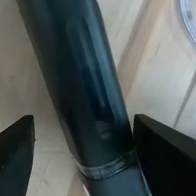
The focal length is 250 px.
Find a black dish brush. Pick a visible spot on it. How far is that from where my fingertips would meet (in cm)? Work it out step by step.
Where the fingertips would meet: at (90, 129), depth ~ 10.9 cm
Black dish brush: at (83, 102), depth ~ 10.2 cm
Ahead = object depth - fingertip depth = 10.2 - 10.9 = -0.7 cm
Right of the fingertips ~ -0.4 cm
Down from the fingertips ~ -1.2 cm
Straight-line distance = sqrt(ahead**2 + right**2 + down**2) = sqrt((-0.7)**2 + (-0.4)**2 + (-1.2)**2) = 1.4 cm
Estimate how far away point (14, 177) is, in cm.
7.7
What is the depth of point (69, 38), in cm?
9.6
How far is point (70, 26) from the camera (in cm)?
9.5
